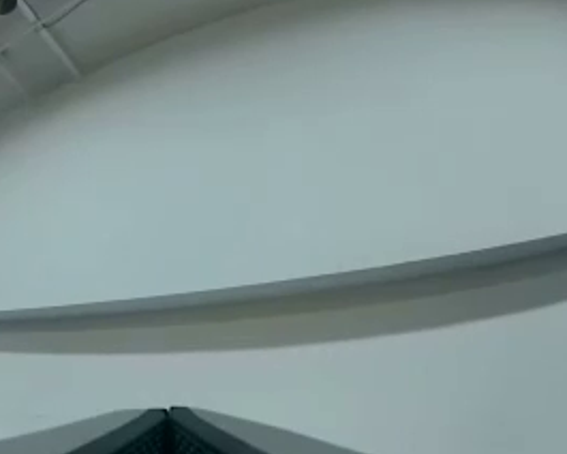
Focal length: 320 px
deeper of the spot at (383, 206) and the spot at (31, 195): the spot at (31, 195)
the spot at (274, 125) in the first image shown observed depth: 1177 mm
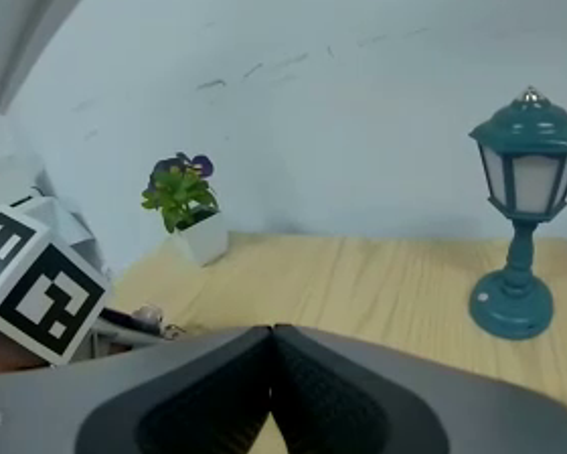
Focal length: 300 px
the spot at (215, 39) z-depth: 420 mm
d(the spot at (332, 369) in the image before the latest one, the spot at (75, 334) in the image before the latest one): 922 mm
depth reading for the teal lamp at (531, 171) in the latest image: 154 mm
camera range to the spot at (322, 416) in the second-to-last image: 836 mm
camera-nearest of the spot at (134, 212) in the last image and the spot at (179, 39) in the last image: the spot at (179, 39) in the last image
